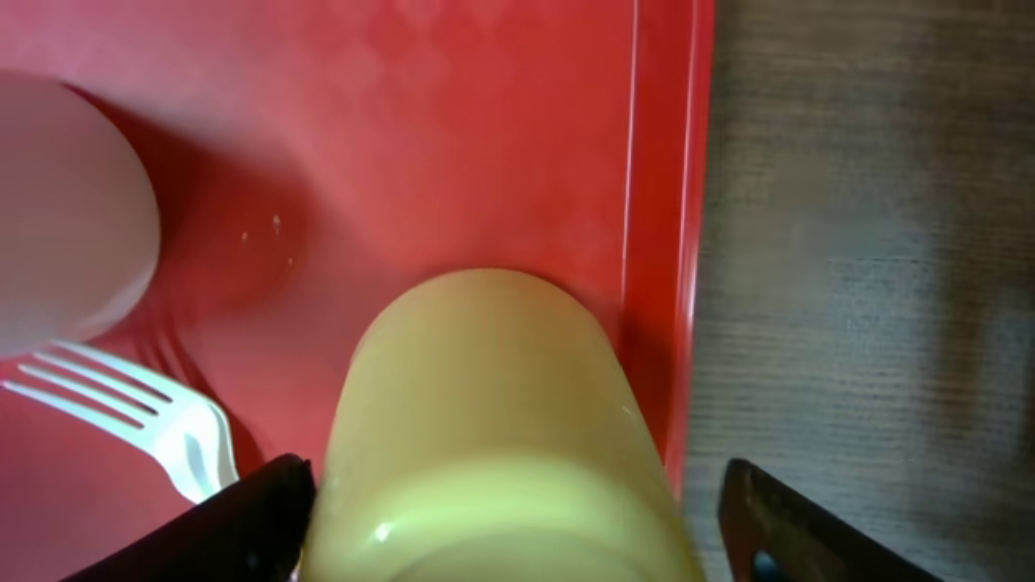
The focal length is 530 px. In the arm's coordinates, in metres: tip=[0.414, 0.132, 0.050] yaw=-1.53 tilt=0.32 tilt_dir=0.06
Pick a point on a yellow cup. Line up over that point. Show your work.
Yellow cup: pixel (494, 484)
Spot straight below the gripper: (511, 481)
Offset right in the picture: about -0.003 m
Offset up in the picture: about 0.011 m
Picture right, in the arm's axes = (cos(yaw), sin(yaw)) = (cos(-1.53), sin(-1.53)) = (0.041, -0.999)
Picture up, in the arm's axes = (-sin(yaw), cos(yaw)) = (0.999, 0.041)
Move = offset right * picture right + offset up * picture up = -0.003 * (0.041, -0.999) + 0.011 * (0.999, 0.041) = (0.011, 0.003) m
New position = tip + move = (0.414, 0.132) + (0.011, 0.003) = (0.425, 0.135) m
Distance to move = sqrt(0.011^2 + 0.003^2) = 0.011 m
Lined up to begin with (within 0.02 m)? 0.011 < 0.02, so yes
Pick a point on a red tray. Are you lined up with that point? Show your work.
Red tray: pixel (385, 143)
Spot straight below the gripper: (511, 481)
Offset right in the picture: about -0.036 m
Offset up in the picture: about 0.070 m
Picture right, in the arm's axes = (cos(yaw), sin(yaw)) = (cos(-1.53), sin(-1.53)) = (0.041, -0.999)
Picture up, in the arm's axes = (-sin(yaw), cos(yaw)) = (0.999, 0.041)
Move = offset right * picture right + offset up * picture up = -0.036 * (0.041, -0.999) + 0.070 * (0.999, 0.041) = (0.068, 0.039) m
New position = tip + move = (0.414, 0.132) + (0.068, 0.039) = (0.482, 0.171) m
Distance to move = sqrt(0.068^2 + 0.039^2) = 0.078 m
Lined up (within 0.02 m)? 0.078 >= 0.02, so no
